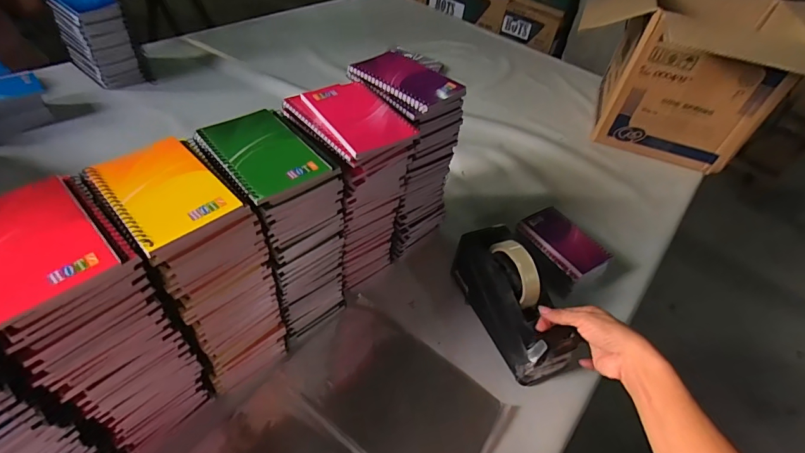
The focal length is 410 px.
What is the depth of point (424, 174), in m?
0.551
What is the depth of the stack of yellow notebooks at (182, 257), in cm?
44.2
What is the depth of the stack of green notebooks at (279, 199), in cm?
49.8
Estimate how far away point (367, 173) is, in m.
0.500
